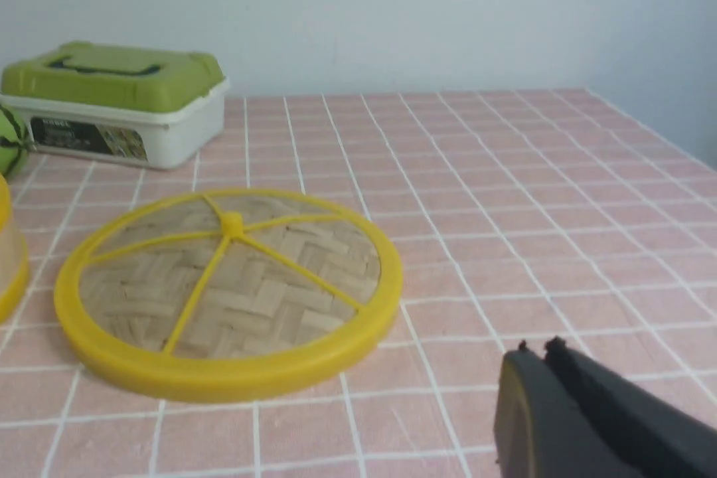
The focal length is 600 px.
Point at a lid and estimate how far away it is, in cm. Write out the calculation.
Pixel: (146, 80)
Opposite edges: (7, 67), (215, 86)
Apparent size = sqrt((215 - 7)^2 + (86 - 67)^2) = 209 px
Real size: about 19.2 cm
Depth = focal length * real size / apparent size = 600 * 19.2 / 209 = 55.1 cm
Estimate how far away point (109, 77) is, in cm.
53.7
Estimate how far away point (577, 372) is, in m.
0.098
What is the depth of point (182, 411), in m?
0.310
